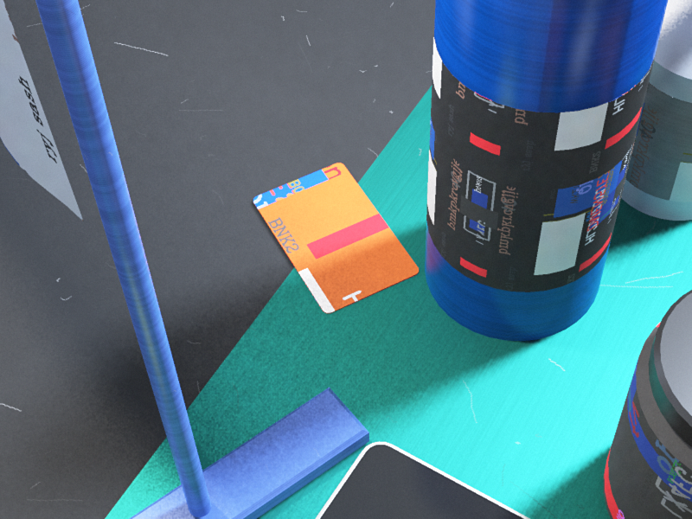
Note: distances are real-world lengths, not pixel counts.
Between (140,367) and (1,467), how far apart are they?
0.08m

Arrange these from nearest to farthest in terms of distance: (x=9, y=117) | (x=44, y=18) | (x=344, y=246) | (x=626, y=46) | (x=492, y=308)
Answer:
(x=44, y=18) → (x=626, y=46) → (x=9, y=117) → (x=492, y=308) → (x=344, y=246)

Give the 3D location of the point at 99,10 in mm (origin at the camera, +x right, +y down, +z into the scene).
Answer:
(-151, -153, 727)

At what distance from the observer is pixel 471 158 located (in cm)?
48.3

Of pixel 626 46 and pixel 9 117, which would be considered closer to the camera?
pixel 626 46

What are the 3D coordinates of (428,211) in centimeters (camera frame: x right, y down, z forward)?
(3.9, -2.2, 55.2)

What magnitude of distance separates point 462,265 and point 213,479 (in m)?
0.15

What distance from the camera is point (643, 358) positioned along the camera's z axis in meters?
0.45

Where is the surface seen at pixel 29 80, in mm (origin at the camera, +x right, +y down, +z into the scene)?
(-114, -64, 427)

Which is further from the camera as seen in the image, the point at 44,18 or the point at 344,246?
the point at 344,246

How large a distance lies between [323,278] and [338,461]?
4.10 inches

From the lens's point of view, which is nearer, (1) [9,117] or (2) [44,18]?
(2) [44,18]

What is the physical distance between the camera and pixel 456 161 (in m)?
0.49

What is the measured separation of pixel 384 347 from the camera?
1.867 feet

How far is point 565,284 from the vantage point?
0.54m

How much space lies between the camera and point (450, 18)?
443mm

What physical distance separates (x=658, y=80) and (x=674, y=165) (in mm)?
51

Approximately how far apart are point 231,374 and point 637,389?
202 millimetres

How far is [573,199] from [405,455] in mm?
135

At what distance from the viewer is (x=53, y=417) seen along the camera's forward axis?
55.2cm

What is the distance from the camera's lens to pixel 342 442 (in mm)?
525

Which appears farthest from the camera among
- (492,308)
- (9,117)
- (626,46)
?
(492,308)

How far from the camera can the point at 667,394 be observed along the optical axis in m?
0.42
